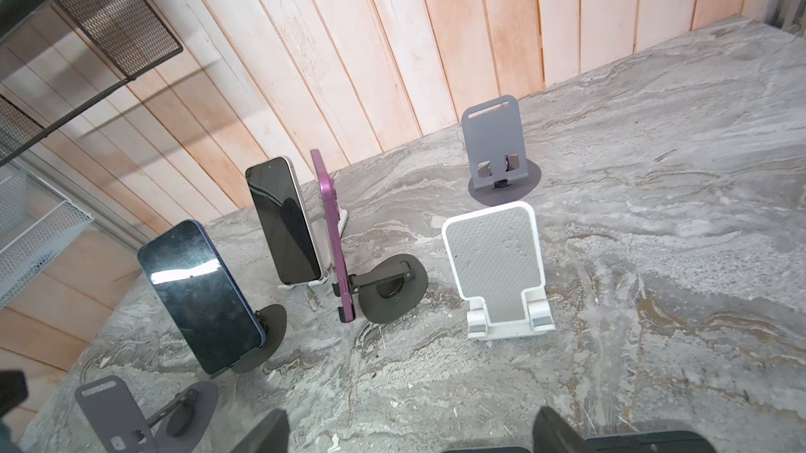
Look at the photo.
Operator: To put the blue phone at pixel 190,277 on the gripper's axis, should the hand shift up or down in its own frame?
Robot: Down.
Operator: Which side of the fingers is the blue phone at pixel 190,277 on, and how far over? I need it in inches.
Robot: Left 8.8 in.
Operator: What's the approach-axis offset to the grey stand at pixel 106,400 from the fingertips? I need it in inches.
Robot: 5.1 in.
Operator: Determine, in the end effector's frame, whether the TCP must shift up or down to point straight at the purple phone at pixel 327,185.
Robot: Up.
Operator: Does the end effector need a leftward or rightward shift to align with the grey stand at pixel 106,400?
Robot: Left.
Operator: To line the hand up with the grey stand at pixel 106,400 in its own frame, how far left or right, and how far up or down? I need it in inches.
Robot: Left 10.8 in, then down 5.8 in.
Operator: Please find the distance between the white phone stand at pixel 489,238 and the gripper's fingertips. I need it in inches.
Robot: 5.9 in.
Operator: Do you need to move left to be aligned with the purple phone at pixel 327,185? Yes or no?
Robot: Yes.
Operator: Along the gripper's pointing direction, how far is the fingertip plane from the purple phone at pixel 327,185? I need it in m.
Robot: 0.152 m.
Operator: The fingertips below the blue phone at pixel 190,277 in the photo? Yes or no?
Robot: Yes.
